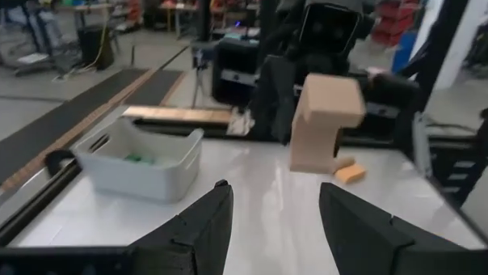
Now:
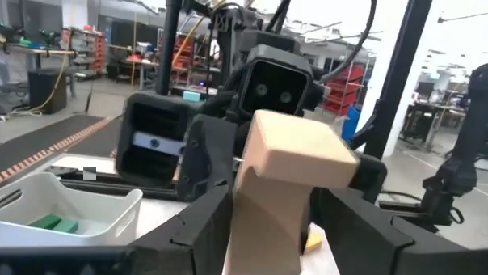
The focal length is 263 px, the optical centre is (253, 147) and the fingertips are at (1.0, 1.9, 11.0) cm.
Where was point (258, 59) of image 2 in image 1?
[313, 4]
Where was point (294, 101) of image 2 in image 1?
[345, 37]
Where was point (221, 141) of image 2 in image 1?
[284, 79]
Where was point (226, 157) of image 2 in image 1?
[288, 88]
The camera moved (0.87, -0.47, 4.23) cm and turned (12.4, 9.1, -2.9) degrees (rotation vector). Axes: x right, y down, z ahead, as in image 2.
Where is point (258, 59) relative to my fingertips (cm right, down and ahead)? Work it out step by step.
In image 1: (313, 4)
Lens distortion: small, but there's too little parallax to triangulate reliably
Depth by eye ≈ 18.0 cm
Right of the camera = (x − centre x) × depth ÷ focal length = (258 − 253) × 18.0 ÷ 263 = 0.3 cm
Down from the camera = (y − centre y) × depth ÷ focal length = (59 − 147) × 18.0 ÷ 263 = -6.0 cm
Offset = (right, down, depth) − fingertips = (0.3, -6.0, 18.0) − (1.0, 1.9, 11.0) = (-0.7, -7.9, 7.0) cm
Between the fingers? no
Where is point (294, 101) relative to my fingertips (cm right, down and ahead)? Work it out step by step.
In image 1: (345, 37)
Lens distortion: small
Corrected for the turn = (345, 37) rotated by (-12.4, -9.1, 2.9) degrees = (300, 106)
Parallax in x = 300 − 294 = 6 px, too small to triangulate
Depth by eye ≈ 19.4 cm
Right of the camera = (x − centre x) × depth ÷ focal length = (294 − 253) × 19.4 ÷ 263 = 3.0 cm
Down from the camera = (y − centre y) × depth ÷ focal length = (101 − 147) × 19.4 ÷ 263 = -3.4 cm
Offset = (right, down, depth) − fingertips = (3.0, -3.4, 19.4) − (1.0, 1.9, 11.0) = (2.0, -5.3, 8.4) cm
Between the fingers? no
